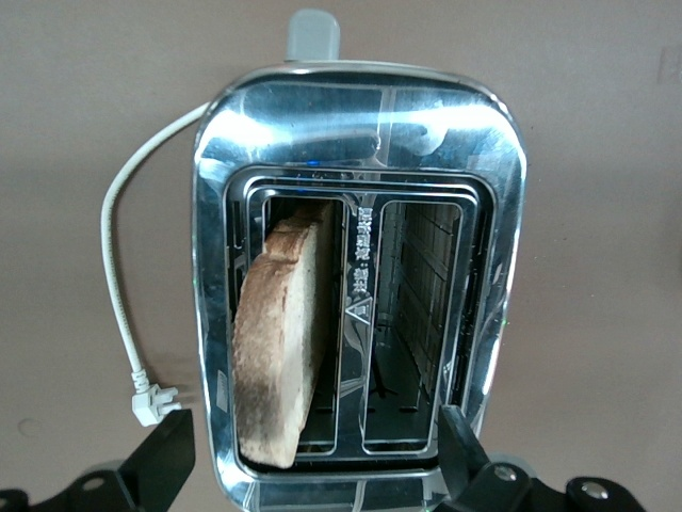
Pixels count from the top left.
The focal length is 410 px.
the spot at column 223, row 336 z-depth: 19.5 cm
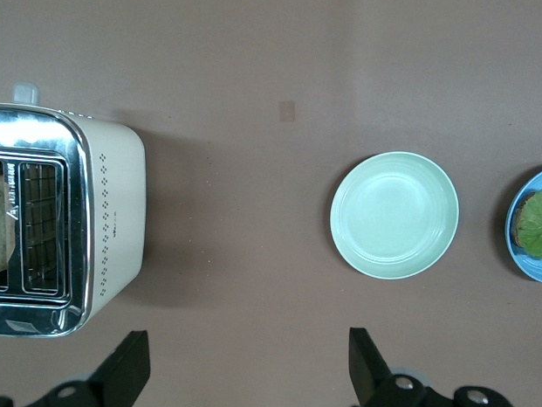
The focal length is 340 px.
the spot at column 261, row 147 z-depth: 52.1 cm
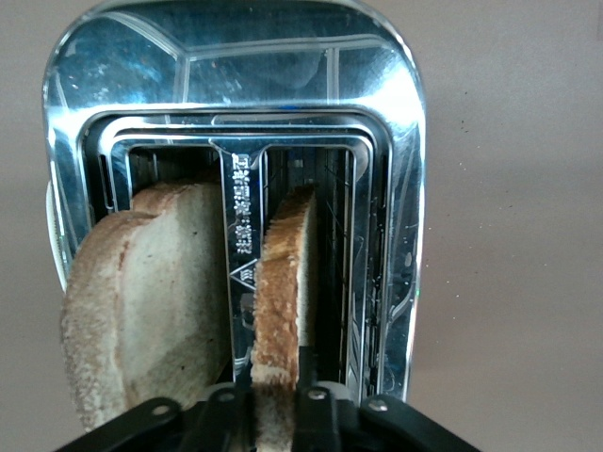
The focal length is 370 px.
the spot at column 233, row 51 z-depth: 12.8 cm
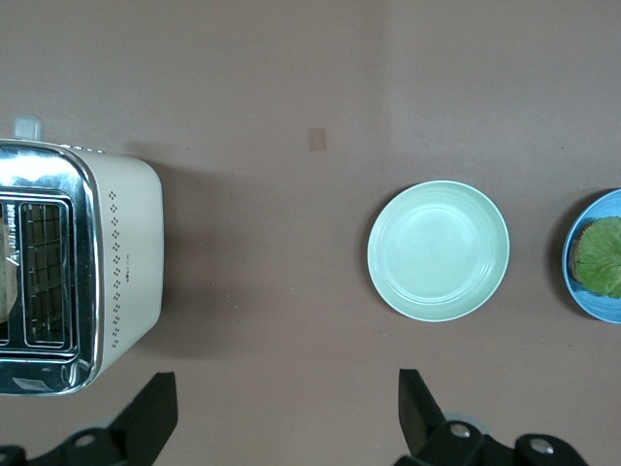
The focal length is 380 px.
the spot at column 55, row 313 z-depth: 38.0 cm
